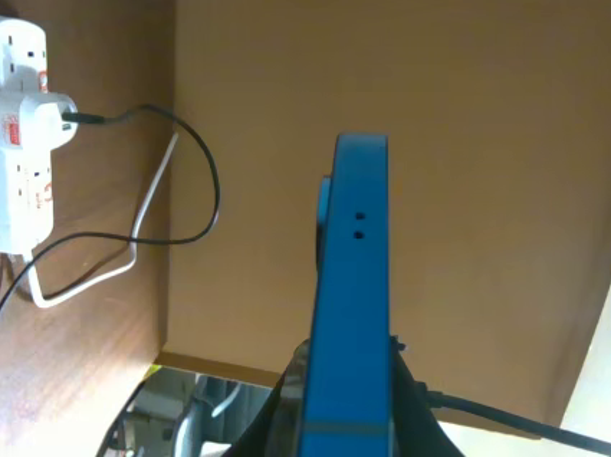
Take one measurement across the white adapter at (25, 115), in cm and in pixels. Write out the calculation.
Actual size ~ 20.7 cm
Edge pixels: (17, 19), (37, 243)
Size in the image = sqrt((37 - 17)**2 + (243 - 19)**2) = 225 px
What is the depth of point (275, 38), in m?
0.746
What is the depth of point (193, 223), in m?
0.861
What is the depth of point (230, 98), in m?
0.782
